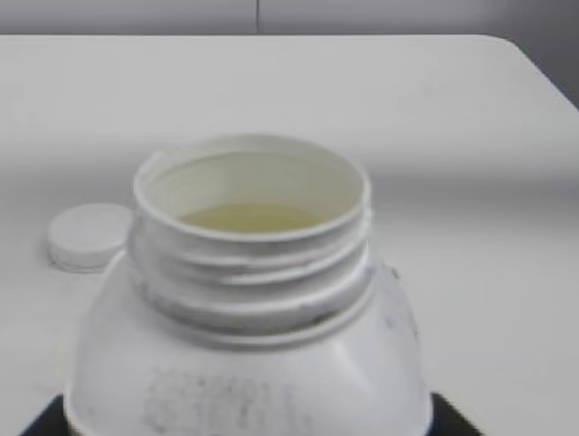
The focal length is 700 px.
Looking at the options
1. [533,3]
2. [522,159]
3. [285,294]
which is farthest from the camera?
[533,3]

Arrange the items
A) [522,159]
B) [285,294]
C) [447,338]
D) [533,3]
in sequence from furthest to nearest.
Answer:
[533,3]
[522,159]
[447,338]
[285,294]

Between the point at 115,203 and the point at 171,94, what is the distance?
14.3 centimetres

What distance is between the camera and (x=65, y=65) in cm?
50.4

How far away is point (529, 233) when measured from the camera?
12.91 inches

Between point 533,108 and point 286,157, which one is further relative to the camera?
point 533,108

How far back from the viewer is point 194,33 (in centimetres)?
57.1

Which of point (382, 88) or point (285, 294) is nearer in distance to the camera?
point (285, 294)

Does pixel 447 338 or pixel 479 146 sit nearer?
pixel 447 338

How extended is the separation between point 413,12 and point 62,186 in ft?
1.087

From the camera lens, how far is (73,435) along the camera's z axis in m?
0.099

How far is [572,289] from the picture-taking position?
293 mm

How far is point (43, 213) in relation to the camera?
1.085 feet

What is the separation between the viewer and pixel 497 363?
0.254 meters

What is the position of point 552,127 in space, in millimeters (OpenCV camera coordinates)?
(151, -52, 427)

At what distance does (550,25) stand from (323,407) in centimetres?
54.2

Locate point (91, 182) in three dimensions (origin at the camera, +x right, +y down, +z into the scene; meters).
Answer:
(-0.102, -0.019, 0.358)

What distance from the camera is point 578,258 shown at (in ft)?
1.025

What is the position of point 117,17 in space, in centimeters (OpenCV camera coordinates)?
(-13.8, -16.0, 56.3)

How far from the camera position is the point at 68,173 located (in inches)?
14.37

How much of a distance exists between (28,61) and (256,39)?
17.5cm

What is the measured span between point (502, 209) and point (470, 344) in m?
0.103

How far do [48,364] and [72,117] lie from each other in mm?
222
